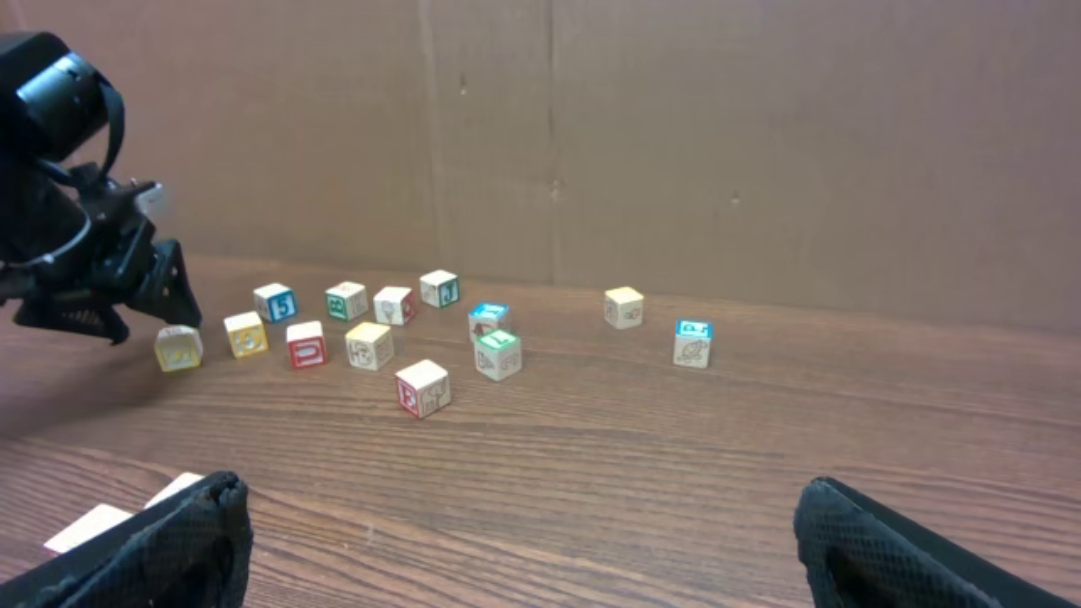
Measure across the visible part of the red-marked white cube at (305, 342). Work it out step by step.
Actual span ~ 4.0 cm
Edge pixels: (302, 323), (311, 366)
Span in pixels = sqrt((311 - 302)**2 + (366 - 323)**2) = 44 px
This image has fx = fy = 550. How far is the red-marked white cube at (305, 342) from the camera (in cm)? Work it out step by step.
Depth = focal length * actual span / span in pixels = 550 * 4.0 / 44 = 50.0 cm
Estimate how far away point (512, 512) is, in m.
0.335
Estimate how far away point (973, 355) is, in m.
0.486
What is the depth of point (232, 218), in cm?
77.0
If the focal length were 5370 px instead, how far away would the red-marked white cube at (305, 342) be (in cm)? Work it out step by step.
Depth = focal length * actual span / span in pixels = 5370 * 4.0 / 44 = 488.2 cm
